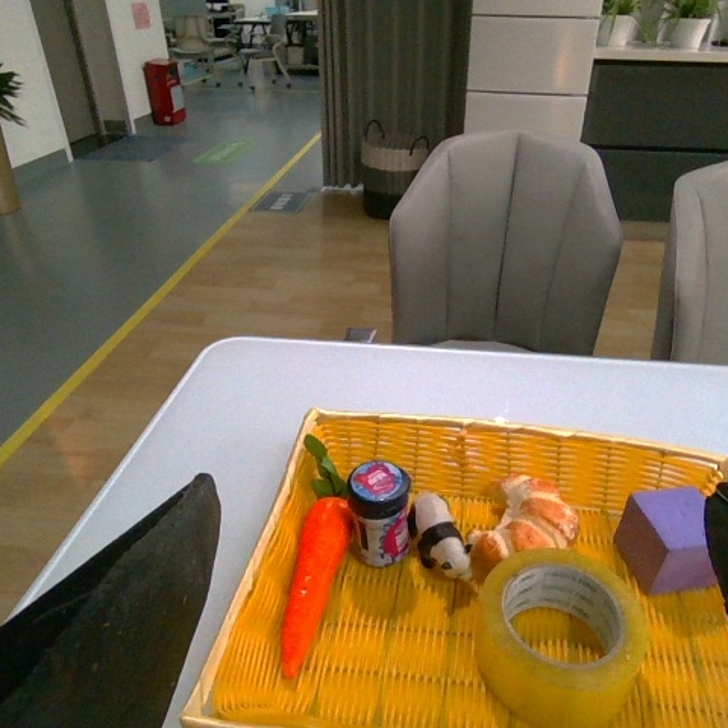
Would moving the carrot leftward in the camera view bring it horizontally closer to the tape?
No
Calling sorted(objects, key=lambda o: o.y) on pixel coordinates with y pointing down, which is first, the carrot or the tape?
The carrot
If something is placed just right of the croissant in the picture, is it on the side of the croissant that faces the carrot?
No
Dragging the tape to the right in the image: toward the centre or away from the centre?
Away from the centre
